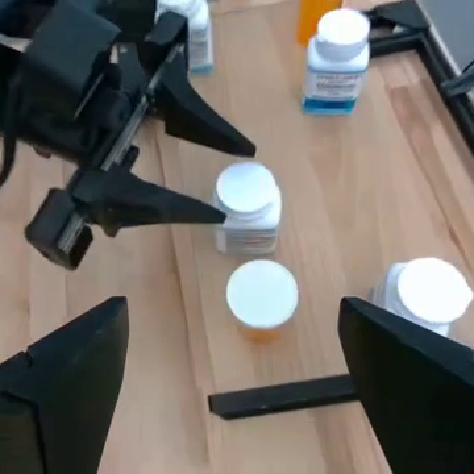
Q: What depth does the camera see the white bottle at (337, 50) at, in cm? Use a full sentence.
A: Seen from the camera, the white bottle at (337, 50) lies at a depth of 33 cm.
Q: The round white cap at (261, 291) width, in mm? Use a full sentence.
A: To fit around the round white cap at (261, 291), the fingers should spread 45 mm.
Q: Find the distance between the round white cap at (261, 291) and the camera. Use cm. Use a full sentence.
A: Along the camera's viewing axis, the round white cap at (261, 291) is 27 cm out.
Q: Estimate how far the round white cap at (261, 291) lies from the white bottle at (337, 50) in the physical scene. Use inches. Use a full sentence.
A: The straight-line distance between the white bottle at (337, 50) and the round white cap at (261, 291) is 8 in.
